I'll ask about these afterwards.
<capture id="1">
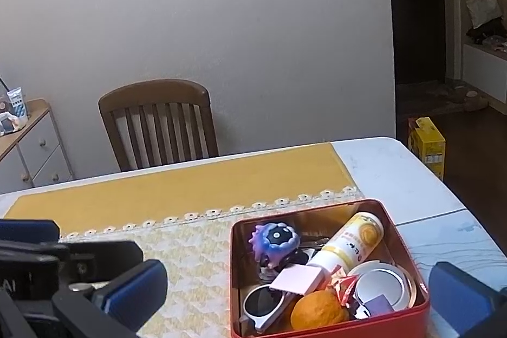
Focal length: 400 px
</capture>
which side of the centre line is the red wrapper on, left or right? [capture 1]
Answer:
right
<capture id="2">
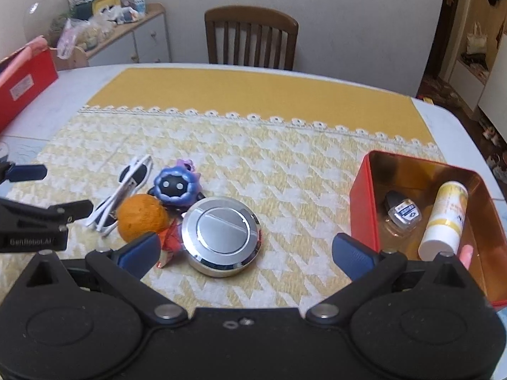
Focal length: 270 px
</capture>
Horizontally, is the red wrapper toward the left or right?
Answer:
left
